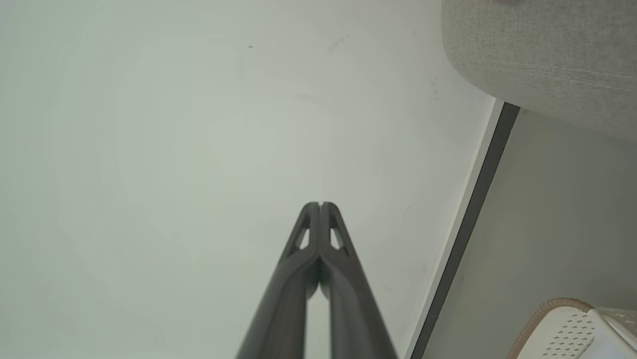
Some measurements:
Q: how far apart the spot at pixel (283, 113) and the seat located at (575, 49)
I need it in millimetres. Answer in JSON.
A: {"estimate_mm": 508}
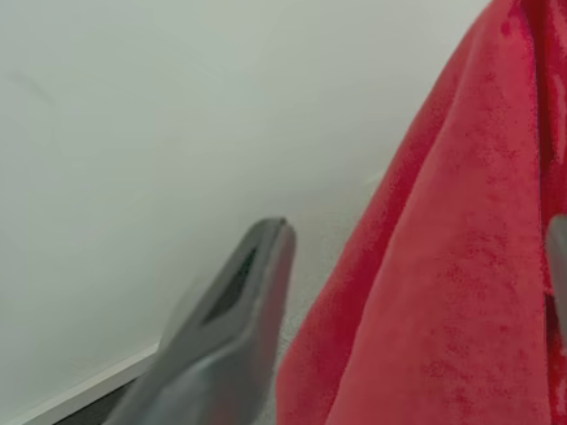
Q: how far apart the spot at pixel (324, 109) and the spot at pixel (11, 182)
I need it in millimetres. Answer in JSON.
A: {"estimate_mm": 455}
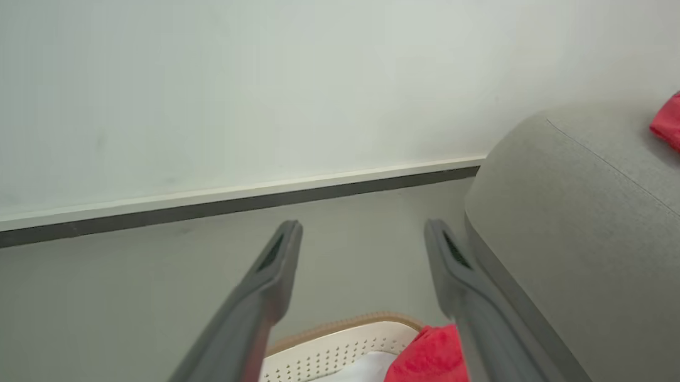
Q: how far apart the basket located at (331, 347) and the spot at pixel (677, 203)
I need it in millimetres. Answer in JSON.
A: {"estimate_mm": 432}
